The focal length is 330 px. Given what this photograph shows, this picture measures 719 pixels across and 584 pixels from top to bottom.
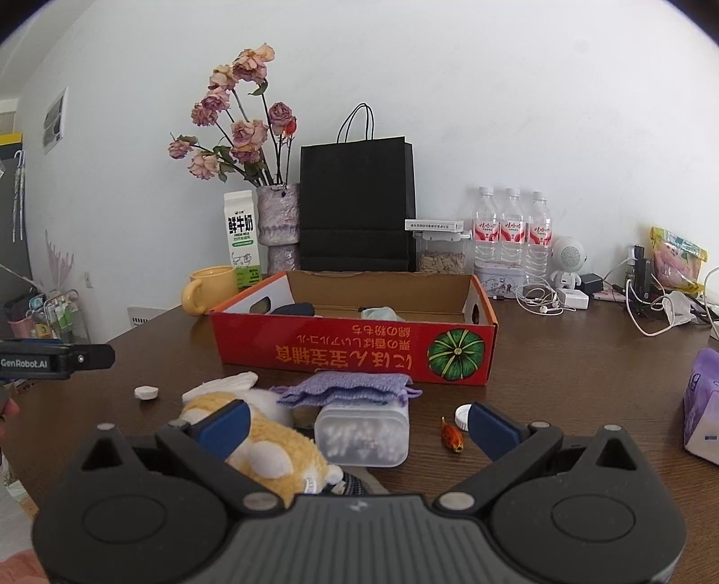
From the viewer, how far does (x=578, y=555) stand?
0.035 meters

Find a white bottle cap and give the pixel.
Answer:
[462, 416]

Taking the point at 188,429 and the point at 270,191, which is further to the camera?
the point at 270,191

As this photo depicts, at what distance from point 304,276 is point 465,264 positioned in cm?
35.4

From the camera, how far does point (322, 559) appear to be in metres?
0.041

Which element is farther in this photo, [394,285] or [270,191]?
[270,191]

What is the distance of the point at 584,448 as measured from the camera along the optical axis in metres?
0.071

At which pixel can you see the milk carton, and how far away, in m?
(243,240), 0.741 m

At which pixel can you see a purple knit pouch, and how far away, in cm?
[346, 389], 23.1 cm

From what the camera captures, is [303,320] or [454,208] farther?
[454,208]

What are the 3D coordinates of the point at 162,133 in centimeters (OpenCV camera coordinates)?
(-70.1, -67.6, 88.9)

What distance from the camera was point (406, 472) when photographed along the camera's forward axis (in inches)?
9.21

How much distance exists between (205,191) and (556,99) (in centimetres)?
102.0

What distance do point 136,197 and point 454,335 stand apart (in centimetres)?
128.2

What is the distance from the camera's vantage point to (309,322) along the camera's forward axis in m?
0.350

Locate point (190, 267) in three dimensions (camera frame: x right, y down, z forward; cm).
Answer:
(-58.2, -19.3, 102.9)

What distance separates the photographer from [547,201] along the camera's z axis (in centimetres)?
65.0

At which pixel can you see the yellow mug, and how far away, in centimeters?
(209, 291), 57.4 centimeters

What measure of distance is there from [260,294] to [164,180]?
0.839 meters

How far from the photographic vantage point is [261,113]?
0.768m

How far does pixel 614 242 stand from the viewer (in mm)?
622
